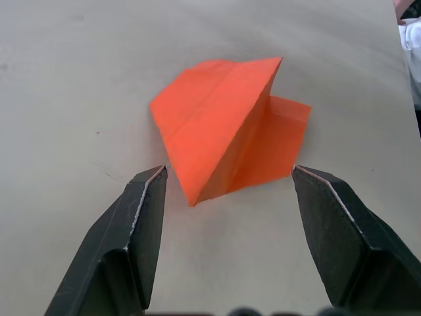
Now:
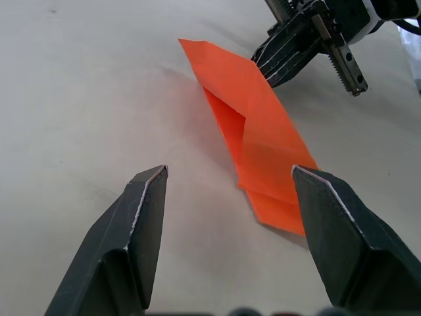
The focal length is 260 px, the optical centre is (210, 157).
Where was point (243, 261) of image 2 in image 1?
[231, 242]
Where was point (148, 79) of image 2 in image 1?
[156, 78]
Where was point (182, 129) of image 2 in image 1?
hidden
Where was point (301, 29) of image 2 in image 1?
moved
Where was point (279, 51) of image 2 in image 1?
moved
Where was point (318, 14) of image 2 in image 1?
moved
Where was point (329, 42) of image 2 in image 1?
moved
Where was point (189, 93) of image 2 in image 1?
hidden
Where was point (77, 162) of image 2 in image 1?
[89, 151]
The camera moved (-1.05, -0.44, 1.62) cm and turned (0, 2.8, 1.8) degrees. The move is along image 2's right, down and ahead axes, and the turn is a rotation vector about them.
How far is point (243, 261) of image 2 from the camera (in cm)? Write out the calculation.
Same point in image 1: (231, 242)
Lens distortion: small
Without the rotation = (231, 242) rotated by (0, -2.8, -1.8) degrees = (221, 241)
Parallax in x = 221 - 243 = -22 px
Pixels from centre = 221 - 210 = 11 px
Depth = (focal length × move right - pixels from centre × move ahead) / parallax = (260 × (-1.05) - 11 × 1.62) / (-22) = (-273 - 17.82) / (-22) = -290.82 / (-22) = 13.2 cm
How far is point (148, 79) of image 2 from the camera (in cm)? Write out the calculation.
Same point in image 1: (156, 78)
Lens distortion: small
Without the rotation = (156, 78) rotated by (0, -2.8, -1.8) degrees = (140, 79)
Parallax in x = 140 - 148 = -8 px, too small to triangulate
Depth ≈ 19.6 cm
